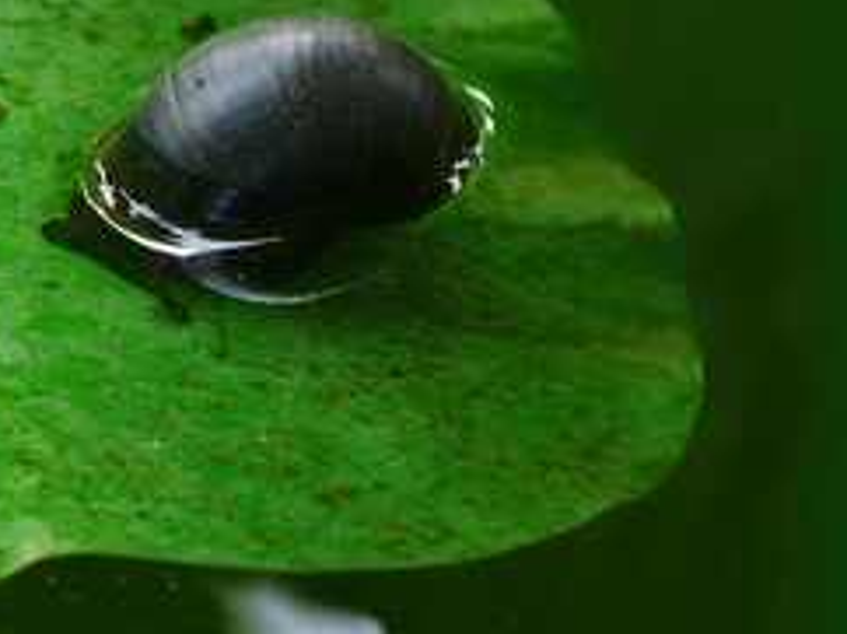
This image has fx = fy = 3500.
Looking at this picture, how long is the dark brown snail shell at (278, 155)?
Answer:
~3.9 cm
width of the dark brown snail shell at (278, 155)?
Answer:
~2.6 cm
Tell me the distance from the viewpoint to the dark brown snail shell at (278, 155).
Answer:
~32.9 cm
